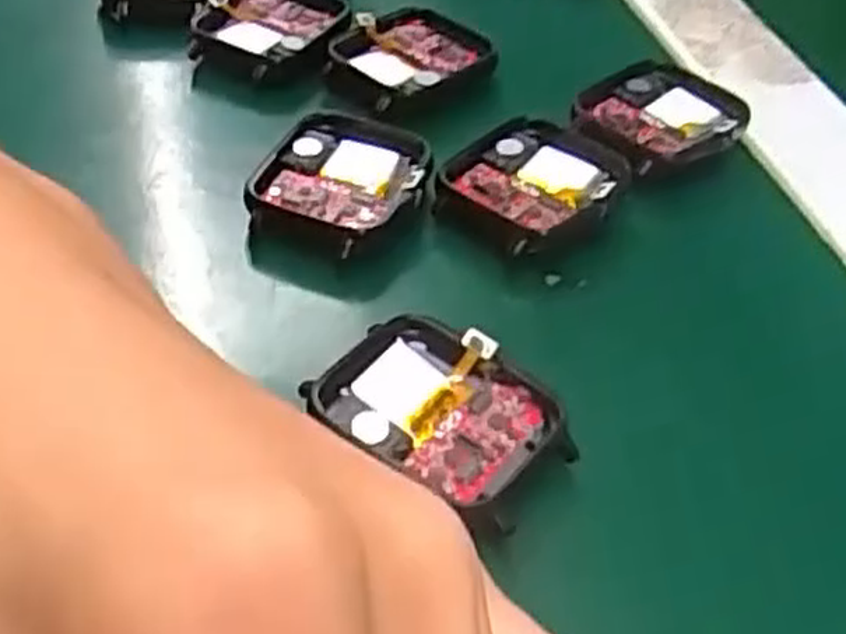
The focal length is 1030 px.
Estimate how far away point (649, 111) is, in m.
0.277
